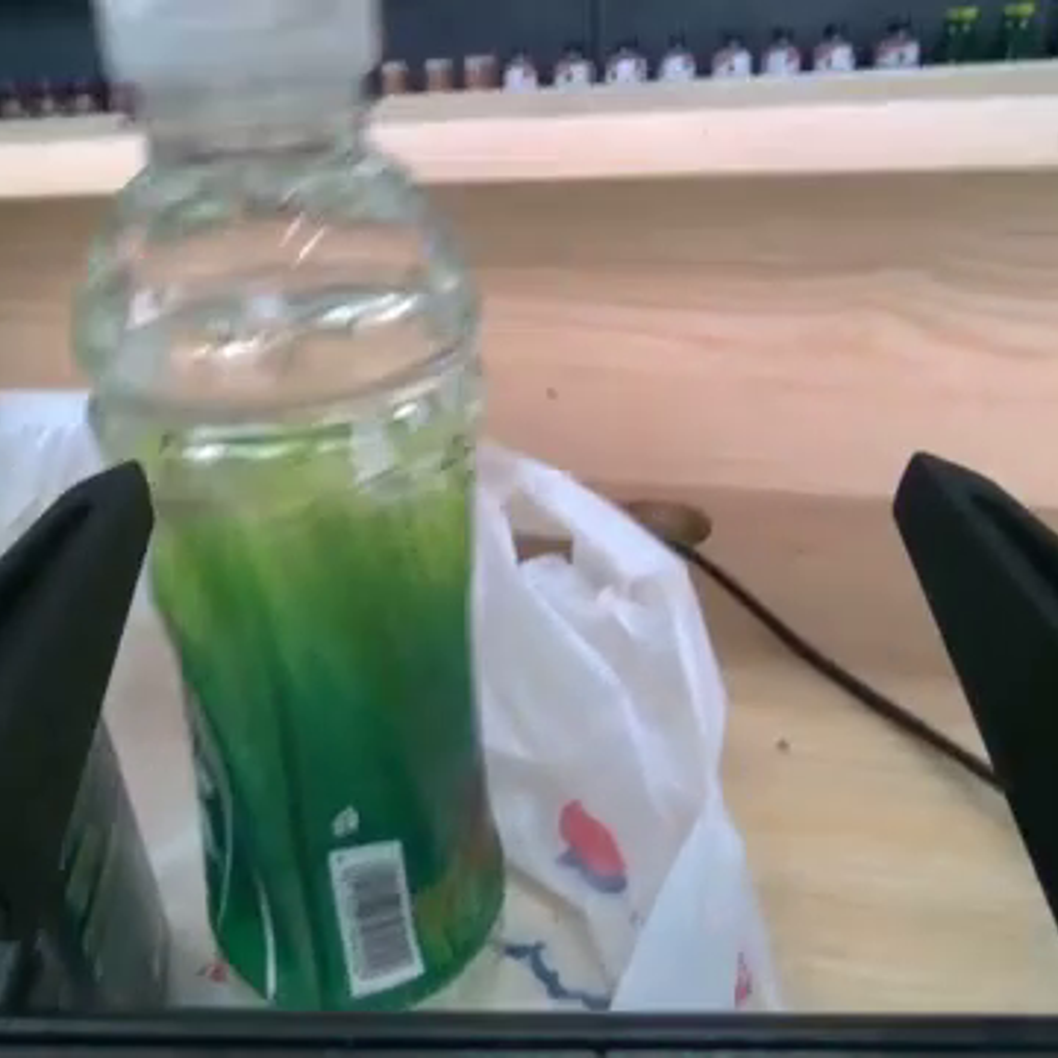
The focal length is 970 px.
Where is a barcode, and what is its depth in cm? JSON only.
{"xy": [371, 912], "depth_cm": 20.6}
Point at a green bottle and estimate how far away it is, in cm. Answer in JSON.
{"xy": [295, 589], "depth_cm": 17.2}
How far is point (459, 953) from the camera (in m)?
0.222
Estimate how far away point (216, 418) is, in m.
0.160
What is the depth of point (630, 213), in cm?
43.2
